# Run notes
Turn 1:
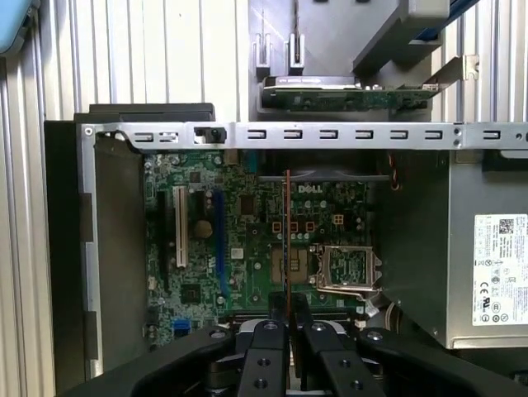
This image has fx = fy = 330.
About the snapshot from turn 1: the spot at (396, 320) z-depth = 37.3 cm
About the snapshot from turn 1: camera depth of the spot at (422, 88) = 29.0 cm
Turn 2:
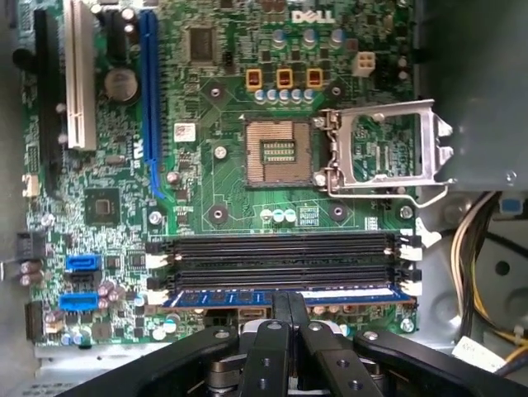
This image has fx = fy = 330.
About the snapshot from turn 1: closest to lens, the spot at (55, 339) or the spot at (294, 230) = the spot at (55, 339)
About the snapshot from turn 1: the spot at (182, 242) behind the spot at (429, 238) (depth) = 9.8 cm
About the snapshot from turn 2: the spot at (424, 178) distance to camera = 18.2 cm
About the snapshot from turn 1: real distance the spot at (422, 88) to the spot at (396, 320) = 25.1 cm
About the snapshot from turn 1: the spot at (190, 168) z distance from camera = 35.5 cm
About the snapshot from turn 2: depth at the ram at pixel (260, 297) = 18.8 cm
